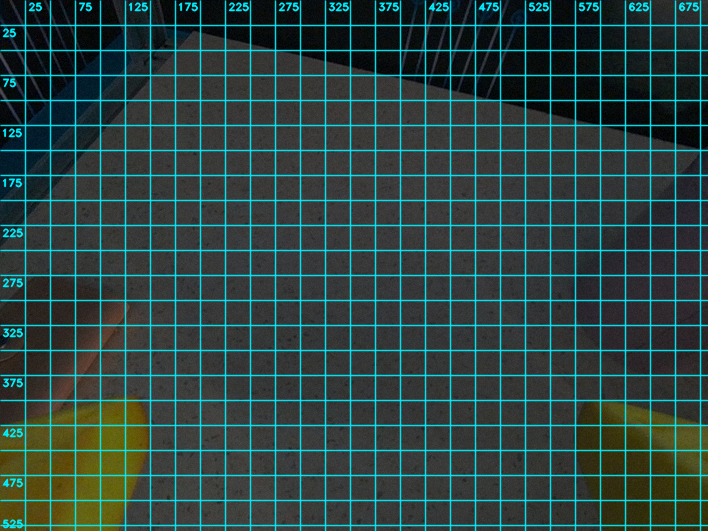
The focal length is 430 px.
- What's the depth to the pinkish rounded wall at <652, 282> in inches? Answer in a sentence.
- The pinkish rounded wall at <652, 282> is at a depth of 10.9 inches.
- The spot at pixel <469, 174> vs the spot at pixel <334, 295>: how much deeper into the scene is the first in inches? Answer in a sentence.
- The spot at pixel <469, 174> sits deeper in the scene than the spot at pixel <334, 295>, by 4.0 inches.
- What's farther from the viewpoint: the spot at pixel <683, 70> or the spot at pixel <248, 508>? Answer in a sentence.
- Ranking the spot at pixel <683, 70> and the spot at pixel <248, 508> by depth, the farther comes out as the spot at pixel <683, 70>.
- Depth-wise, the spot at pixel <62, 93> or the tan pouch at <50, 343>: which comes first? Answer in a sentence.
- Comparing how far the spot at pixel <62, 93> and the tan pouch at <50, 343> are from the camera, the nearer is the tan pouch at <50, 343>.
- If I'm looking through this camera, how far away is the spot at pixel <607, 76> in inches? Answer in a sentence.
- In this image, the depth of the spot at pixel <607, 76> is roughly 19.2 inches.
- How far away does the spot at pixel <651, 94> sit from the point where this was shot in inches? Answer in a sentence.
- By my estimate, the spot at pixel <651, 94> is 19.4 inches from the camera.
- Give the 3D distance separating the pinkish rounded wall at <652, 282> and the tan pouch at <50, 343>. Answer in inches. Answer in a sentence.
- The direct distance between the pinkish rounded wall at <652, 282> and the tan pouch at <50, 343> works out to 15.1 inches.
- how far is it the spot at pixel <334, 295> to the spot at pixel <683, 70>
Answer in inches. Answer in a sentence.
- Measured point to point, the spot at pixel <334, 295> and the spot at pixel <683, 70> are 18.4 inches apart.
